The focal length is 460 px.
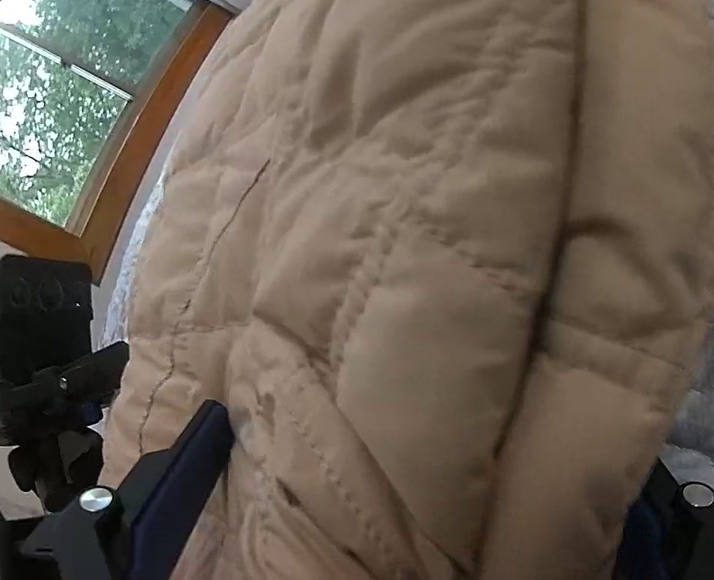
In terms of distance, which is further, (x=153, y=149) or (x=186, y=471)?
(x=153, y=149)

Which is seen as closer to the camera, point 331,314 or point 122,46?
point 331,314

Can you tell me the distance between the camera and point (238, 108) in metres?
0.139

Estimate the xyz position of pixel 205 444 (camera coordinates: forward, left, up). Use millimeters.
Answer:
(97, 35, -35)

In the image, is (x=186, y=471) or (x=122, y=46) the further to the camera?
(x=122, y=46)

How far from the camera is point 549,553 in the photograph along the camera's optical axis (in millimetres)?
56

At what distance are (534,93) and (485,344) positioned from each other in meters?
0.037

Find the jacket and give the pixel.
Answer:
[395,179]

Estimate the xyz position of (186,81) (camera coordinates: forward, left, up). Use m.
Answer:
(1.783, 0.774, 0.914)

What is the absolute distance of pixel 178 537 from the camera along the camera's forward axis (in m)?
0.079

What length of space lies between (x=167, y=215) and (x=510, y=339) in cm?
13.5

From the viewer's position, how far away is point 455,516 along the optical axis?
0.062 metres

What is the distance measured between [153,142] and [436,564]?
1.930 meters

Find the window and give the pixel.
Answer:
[8,83]

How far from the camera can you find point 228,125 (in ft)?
0.464

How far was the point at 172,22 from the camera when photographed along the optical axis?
6.198 feet

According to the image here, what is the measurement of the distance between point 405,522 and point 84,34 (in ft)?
7.617

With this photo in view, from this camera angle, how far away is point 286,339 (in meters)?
0.086

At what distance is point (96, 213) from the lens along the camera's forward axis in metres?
1.512
